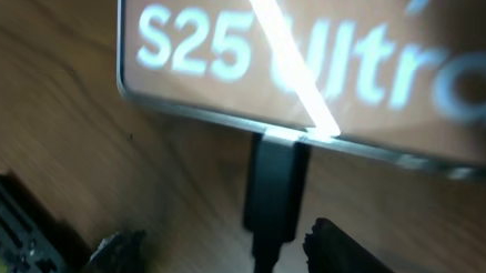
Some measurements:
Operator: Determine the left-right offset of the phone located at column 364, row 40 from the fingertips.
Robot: 2.4 centimeters right, approximately.
